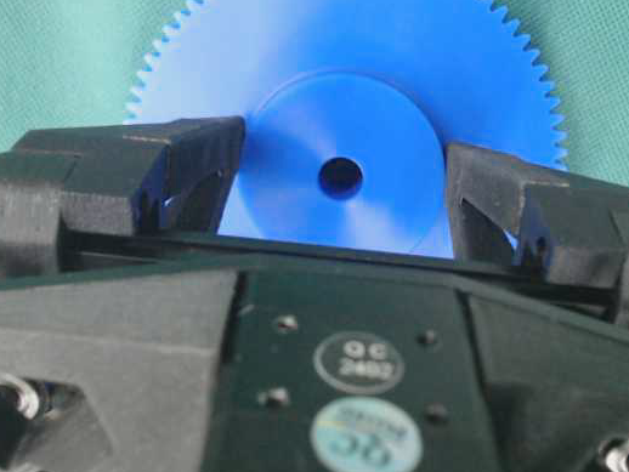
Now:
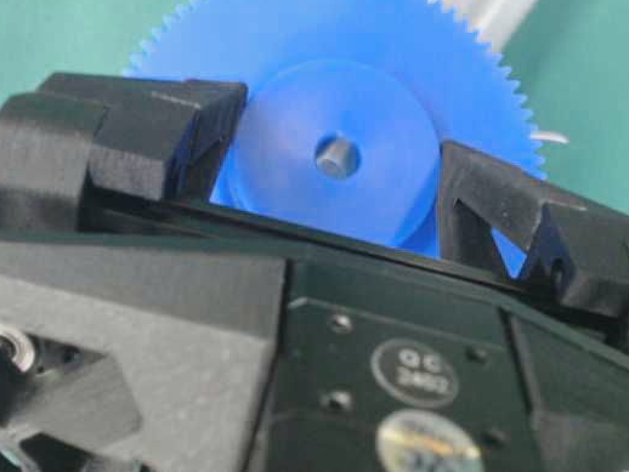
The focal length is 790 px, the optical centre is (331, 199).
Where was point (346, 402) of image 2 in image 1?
moved
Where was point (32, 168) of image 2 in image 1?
moved
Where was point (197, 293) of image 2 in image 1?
moved
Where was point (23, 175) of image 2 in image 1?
moved
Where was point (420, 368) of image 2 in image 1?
moved
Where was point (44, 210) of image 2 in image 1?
moved
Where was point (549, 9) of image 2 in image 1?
out of view
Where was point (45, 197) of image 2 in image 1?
moved
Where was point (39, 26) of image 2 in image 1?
out of view
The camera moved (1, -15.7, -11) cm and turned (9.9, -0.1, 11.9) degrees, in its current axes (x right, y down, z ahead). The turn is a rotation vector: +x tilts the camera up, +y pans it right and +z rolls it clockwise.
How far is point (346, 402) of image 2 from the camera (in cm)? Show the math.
Match in image 1: it moved, so can't triangulate
Depth ≈ 8.0 cm
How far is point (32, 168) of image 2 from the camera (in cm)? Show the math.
Match in image 1: it moved, so can't triangulate
Depth ≈ 11.6 cm
